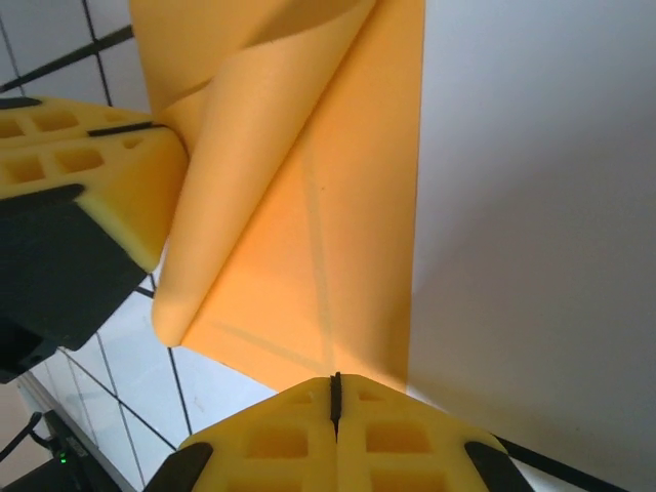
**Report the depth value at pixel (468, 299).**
80 mm.

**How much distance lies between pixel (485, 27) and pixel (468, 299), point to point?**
48 mm.

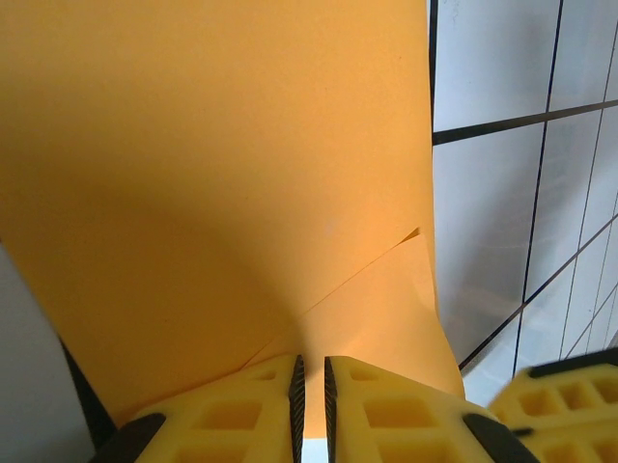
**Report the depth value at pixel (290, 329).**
90 mm.

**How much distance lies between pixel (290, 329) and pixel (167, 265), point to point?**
35 mm.

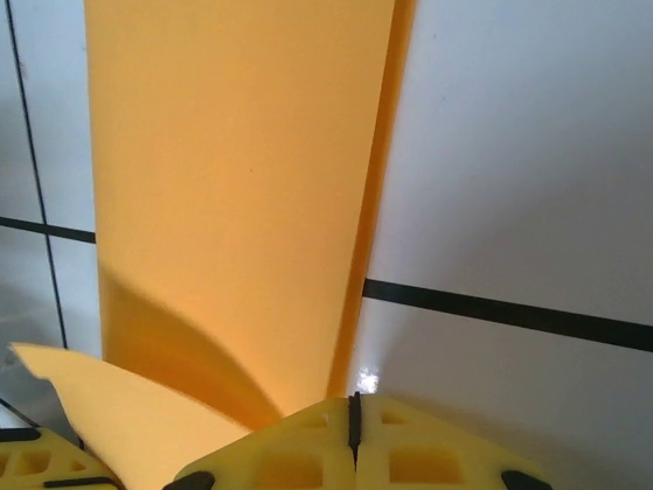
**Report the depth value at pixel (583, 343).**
70 mm.

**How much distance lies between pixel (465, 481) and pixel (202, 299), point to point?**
84 mm.

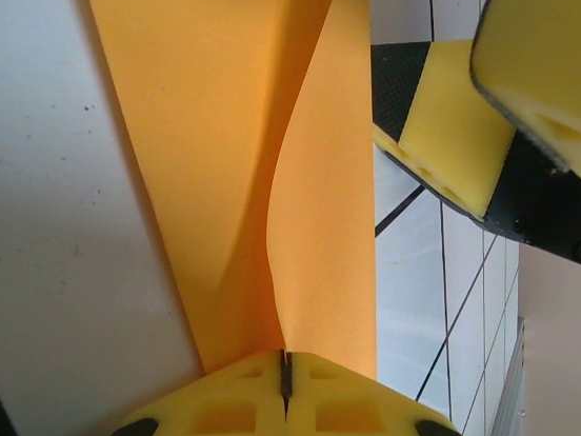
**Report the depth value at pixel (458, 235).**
250 mm.

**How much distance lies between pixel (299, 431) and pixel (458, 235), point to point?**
215 mm.

